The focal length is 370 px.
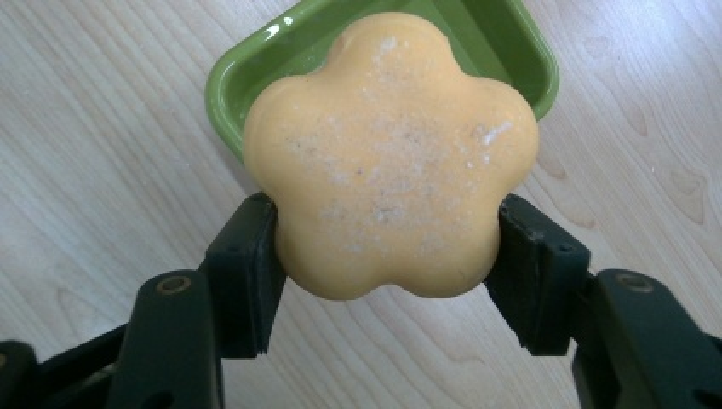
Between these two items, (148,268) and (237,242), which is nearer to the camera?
(237,242)

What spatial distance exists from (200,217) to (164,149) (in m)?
0.033

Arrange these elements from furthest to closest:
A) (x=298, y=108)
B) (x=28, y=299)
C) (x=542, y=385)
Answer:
(x=542, y=385), (x=28, y=299), (x=298, y=108)

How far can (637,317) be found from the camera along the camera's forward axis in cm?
5.8

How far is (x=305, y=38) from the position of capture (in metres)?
0.139

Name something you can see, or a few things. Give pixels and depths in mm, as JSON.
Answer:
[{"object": "green soap dish", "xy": [254, 69], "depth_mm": 133}]

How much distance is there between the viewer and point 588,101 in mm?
201

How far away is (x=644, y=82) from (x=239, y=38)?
8.61 inches

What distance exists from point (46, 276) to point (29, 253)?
0.038ft

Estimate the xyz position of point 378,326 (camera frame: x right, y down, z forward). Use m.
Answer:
(0.009, 0.060, 0.181)

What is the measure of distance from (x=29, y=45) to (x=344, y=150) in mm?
163

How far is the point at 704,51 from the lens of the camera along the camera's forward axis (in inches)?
8.27

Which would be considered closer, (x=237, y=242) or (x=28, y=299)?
(x=237, y=242)

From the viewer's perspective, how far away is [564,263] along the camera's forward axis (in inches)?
2.62

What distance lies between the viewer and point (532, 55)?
14.4cm

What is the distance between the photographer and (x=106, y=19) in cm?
15.2

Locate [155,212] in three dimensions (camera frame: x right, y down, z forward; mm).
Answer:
(-89, 4, 160)

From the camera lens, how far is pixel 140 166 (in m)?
0.158
